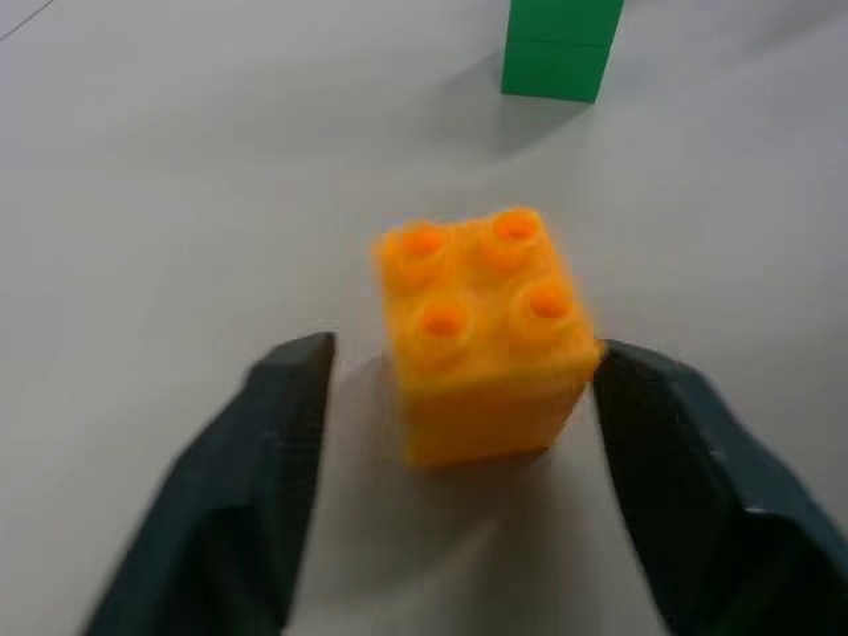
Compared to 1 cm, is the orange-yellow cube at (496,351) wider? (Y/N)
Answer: Y
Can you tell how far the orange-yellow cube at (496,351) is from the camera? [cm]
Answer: Its depth is about 8 cm.
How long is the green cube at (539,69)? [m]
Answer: About 0.03 m.
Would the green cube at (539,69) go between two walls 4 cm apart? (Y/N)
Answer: Y
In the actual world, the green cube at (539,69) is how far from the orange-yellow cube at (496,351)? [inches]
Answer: Looks like 5 in.
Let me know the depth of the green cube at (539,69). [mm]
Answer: I'd say 167 mm.
